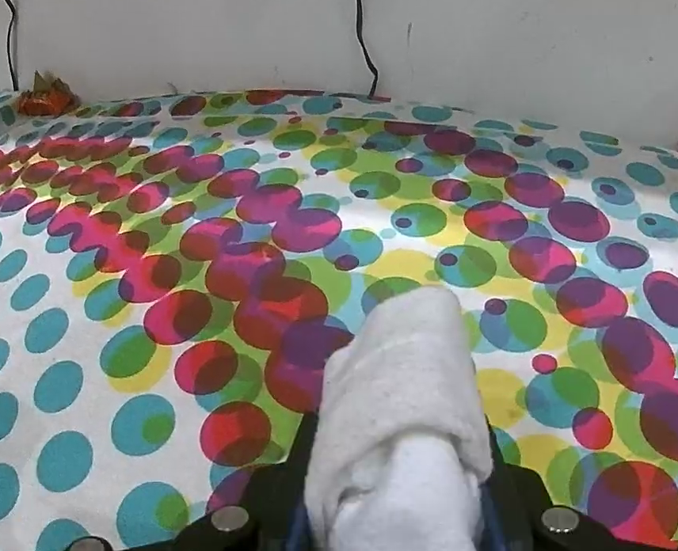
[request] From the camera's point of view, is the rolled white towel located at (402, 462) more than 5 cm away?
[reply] yes
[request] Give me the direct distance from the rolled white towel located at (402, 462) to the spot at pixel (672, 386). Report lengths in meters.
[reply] Estimated: 0.119 m.
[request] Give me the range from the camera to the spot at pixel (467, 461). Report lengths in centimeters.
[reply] I'd estimate 8.4 cm.
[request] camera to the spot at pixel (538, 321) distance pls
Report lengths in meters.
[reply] Around 0.165 m.
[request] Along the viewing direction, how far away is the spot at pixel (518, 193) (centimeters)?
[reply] About 22.1 cm.
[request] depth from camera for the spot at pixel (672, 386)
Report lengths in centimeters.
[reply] 13.6 cm or so.
